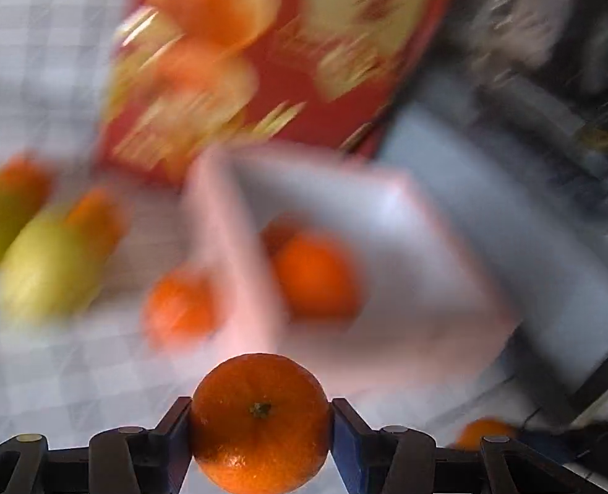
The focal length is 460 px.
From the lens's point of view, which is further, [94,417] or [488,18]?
[488,18]

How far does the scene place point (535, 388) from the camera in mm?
346

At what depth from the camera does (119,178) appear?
38.4 centimetres

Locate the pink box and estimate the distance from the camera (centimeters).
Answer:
[232, 260], 28.2 centimeters

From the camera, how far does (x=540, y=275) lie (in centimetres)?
35.1

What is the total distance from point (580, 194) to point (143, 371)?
18.37 inches

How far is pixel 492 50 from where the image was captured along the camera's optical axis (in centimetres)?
43.3

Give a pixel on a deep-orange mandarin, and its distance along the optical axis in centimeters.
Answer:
[261, 423], 12.0 centimeters

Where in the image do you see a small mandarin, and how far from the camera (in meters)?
(182, 309), 0.259 meters

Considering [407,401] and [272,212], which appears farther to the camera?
[272,212]

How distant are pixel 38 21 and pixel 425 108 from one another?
391mm

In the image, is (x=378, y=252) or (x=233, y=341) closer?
(x=233, y=341)

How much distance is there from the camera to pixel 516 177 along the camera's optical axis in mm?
416

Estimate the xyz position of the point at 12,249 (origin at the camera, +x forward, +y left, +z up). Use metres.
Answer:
(0.226, 0.164, 0.002)

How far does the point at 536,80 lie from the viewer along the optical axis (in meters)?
0.369

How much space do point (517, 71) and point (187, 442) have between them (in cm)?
43.5

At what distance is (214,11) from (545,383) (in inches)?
15.38

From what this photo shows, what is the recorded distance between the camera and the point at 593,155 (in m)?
0.348

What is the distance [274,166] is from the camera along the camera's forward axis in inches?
14.97

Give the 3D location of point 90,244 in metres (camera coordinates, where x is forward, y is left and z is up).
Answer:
(0.246, 0.121, 0.004)
